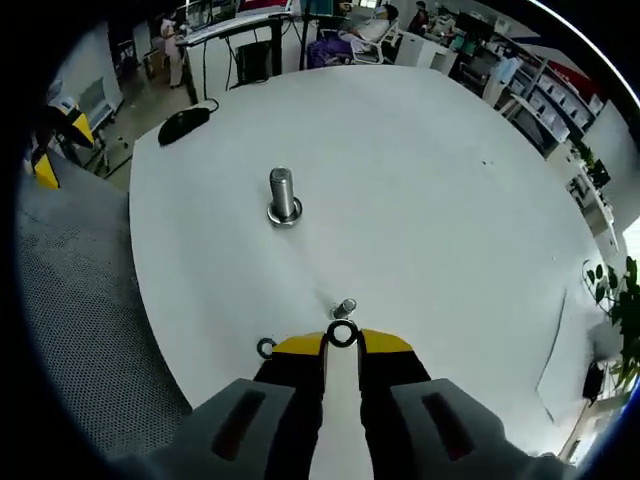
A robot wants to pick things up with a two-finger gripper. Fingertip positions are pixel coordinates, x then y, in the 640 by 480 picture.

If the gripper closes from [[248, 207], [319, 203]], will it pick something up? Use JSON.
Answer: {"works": true}

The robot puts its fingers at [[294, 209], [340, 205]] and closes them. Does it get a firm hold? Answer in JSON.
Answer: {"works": false, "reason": "finger_hits_object"}

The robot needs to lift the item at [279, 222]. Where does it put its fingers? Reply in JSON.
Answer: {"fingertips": [[255, 205], [310, 188]]}

